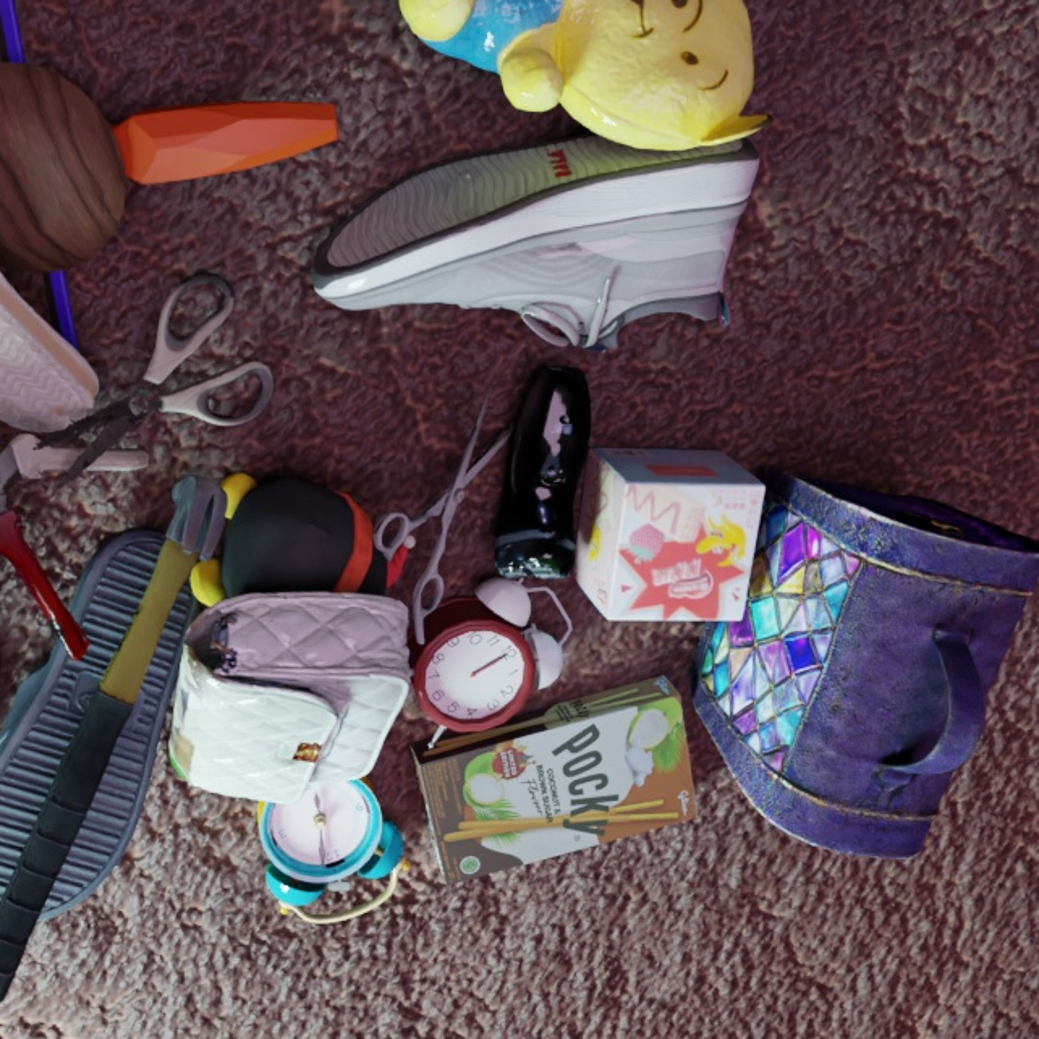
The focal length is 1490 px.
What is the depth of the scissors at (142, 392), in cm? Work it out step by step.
Edges: (56, 479), (273, 377)
True size parallel to the image plane ~ 14.3 cm
Size in pixels = sqrt((273 - 56)**2 + (479 - 377)**2) = 240 px
Distance = focal length * true size / size in pixels = 1490 * 14.3 / 240 = 88.8 cm
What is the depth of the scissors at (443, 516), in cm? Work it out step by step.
Edges: (487, 405), (406, 608)
True size parallel to the image plane ~ 13.8 cm
Size in pixels = sqrt((487 - 406)**2 + (608 - 405)**2) = 219 px
Distance = focal length * true size / size in pixels = 1490 * 13.8 / 219 = 93.9 cm
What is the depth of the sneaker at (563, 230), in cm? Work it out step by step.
Edges: (322, 241), (727, 258)
True size parallel to the image plane ~ 24.2 cm
Size in pixels = sqrt((727 - 322)**2 + (258 - 241)**2) = 405 px
Distance = focal length * true size / size in pixels = 1490 * 24.2 / 405 = 89.0 cm
